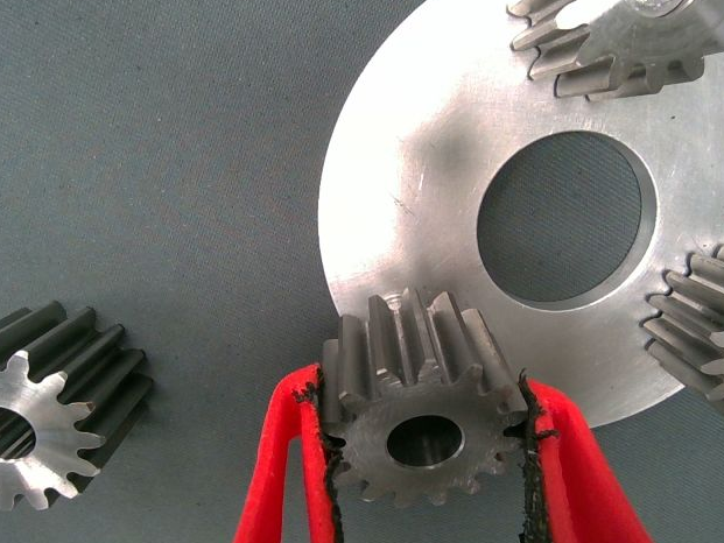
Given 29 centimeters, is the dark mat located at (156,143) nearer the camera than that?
Yes
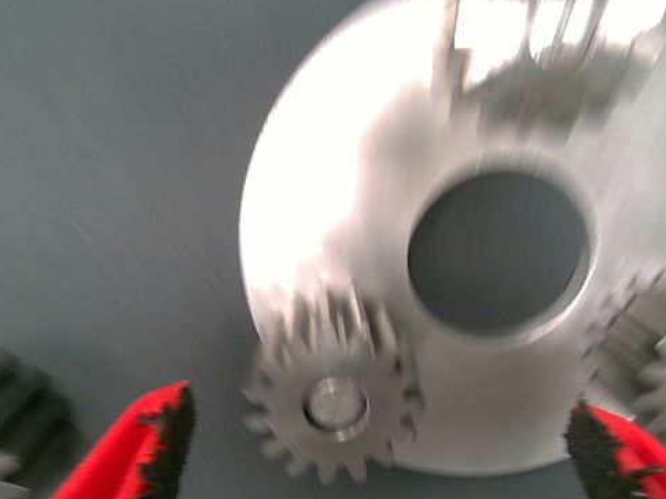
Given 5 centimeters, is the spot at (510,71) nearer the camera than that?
No
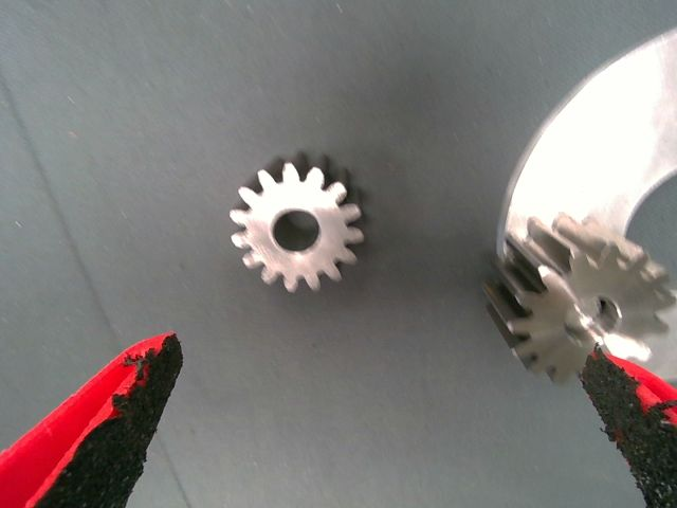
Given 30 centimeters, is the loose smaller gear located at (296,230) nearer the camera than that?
Yes
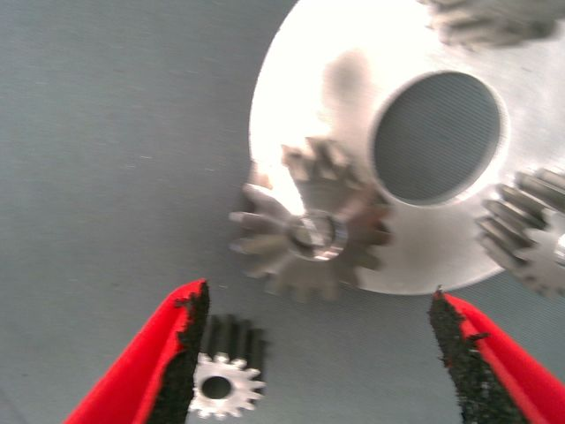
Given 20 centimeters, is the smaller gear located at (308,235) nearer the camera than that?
Yes
